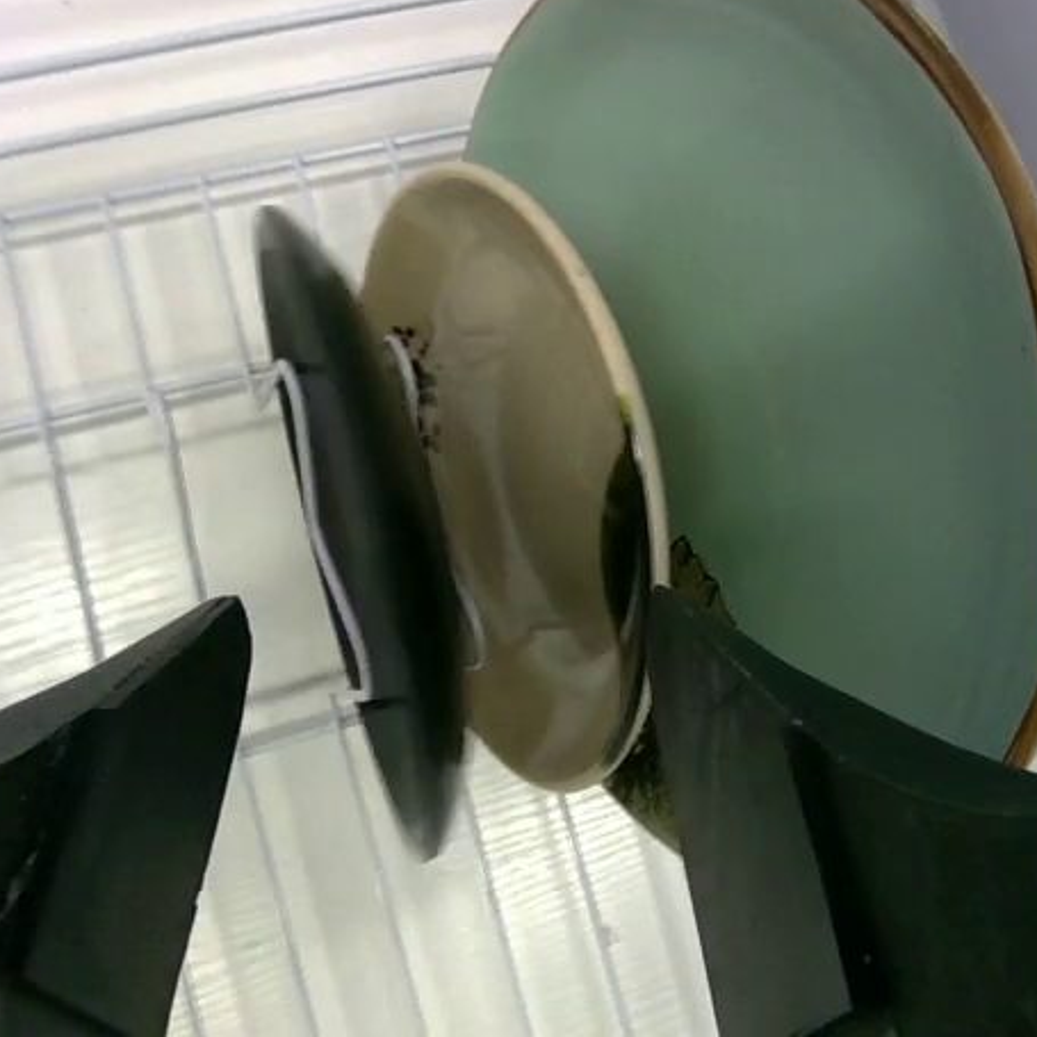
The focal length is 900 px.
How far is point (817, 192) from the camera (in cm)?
15.0
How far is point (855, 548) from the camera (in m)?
0.160
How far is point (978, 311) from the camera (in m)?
0.124
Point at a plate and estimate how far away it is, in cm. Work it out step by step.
Pixel: (532, 409)
Edges: (456, 165), (610, 768)
Span in pixels = √((610 − 456)² + (768 − 165)²) = 622 px
Physical span ≈ 13.2 cm
Depth = focal length × physical span ÷ span in pixels = 900 × 13.2 ÷ 622 = 19.1 cm
